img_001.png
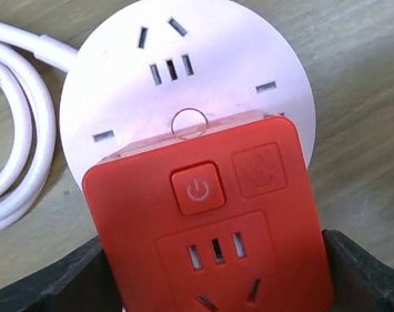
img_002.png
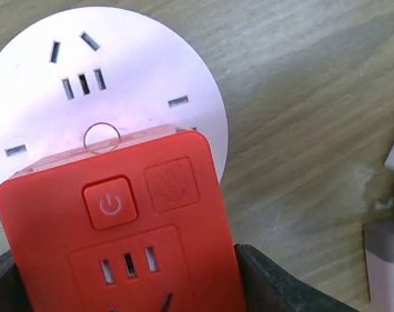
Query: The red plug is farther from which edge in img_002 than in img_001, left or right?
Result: Right.
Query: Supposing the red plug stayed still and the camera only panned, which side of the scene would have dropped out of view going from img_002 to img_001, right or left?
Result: Right.
